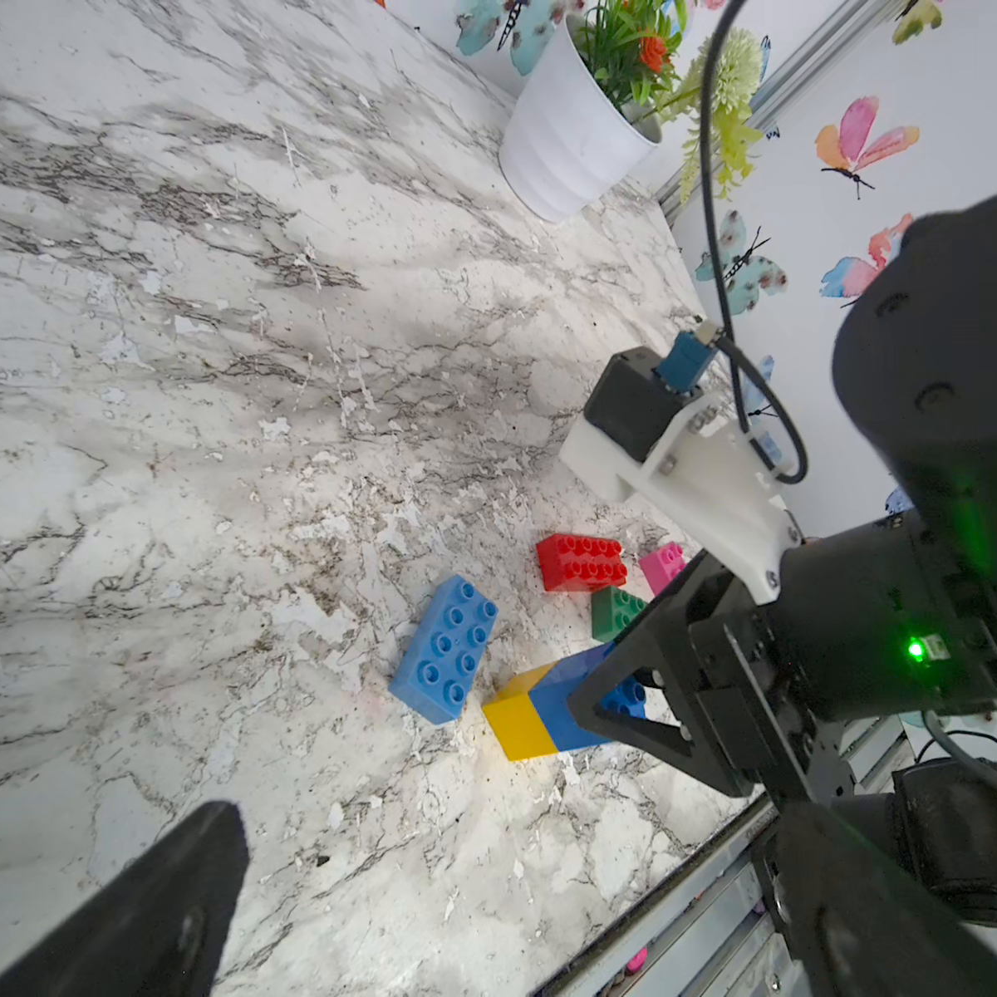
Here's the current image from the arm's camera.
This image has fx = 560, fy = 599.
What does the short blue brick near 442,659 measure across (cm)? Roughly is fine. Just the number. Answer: 4
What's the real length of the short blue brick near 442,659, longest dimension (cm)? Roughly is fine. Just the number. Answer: 6
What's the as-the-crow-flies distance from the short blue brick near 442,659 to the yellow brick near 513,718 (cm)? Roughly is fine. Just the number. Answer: 5
